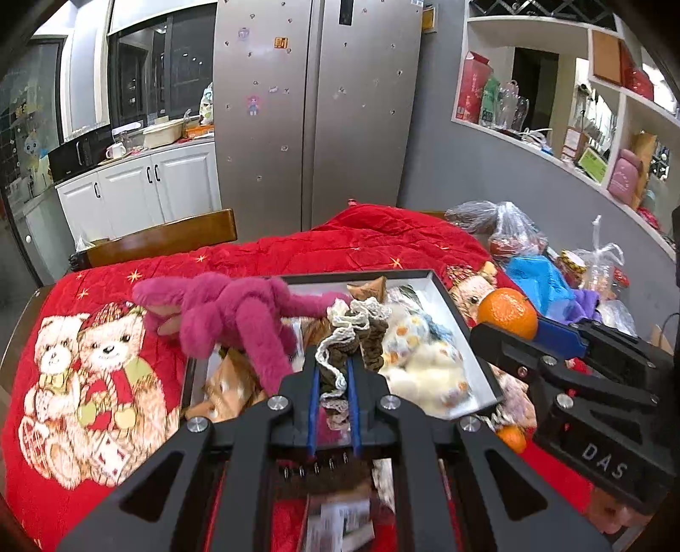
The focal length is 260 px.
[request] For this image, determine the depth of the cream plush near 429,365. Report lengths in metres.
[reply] 0.211 m
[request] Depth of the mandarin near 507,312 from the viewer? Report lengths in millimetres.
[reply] 111 mm
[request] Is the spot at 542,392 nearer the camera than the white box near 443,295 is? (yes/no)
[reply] Yes
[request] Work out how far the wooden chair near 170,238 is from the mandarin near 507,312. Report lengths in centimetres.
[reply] 59.1 cm
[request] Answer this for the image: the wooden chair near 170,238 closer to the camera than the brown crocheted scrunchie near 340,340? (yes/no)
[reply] No
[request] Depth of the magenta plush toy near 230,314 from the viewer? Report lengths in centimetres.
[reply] 18.4 cm
